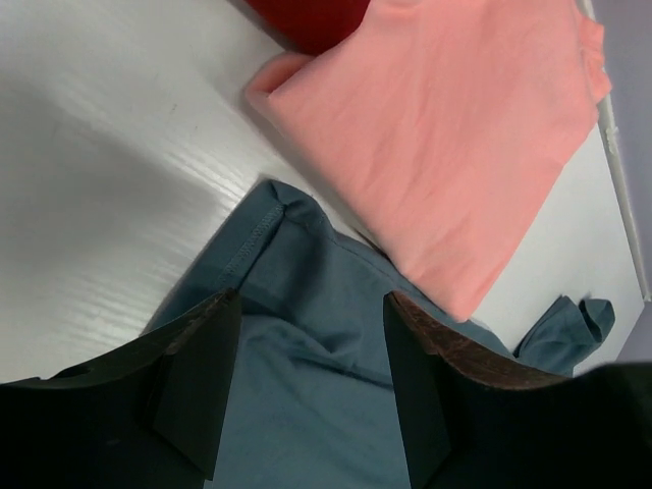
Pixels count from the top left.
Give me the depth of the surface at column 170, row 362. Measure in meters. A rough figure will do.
Roughly 0.08 meters.
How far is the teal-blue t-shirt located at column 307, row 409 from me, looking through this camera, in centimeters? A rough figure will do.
Roughly 24 centimeters.
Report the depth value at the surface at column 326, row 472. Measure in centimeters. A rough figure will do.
Roughly 29 centimeters.
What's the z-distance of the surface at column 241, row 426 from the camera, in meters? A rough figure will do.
Roughly 0.22 meters.
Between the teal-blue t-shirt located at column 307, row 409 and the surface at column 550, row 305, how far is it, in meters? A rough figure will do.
Roughly 0.36 meters.
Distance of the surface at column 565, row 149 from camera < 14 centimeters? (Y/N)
N.
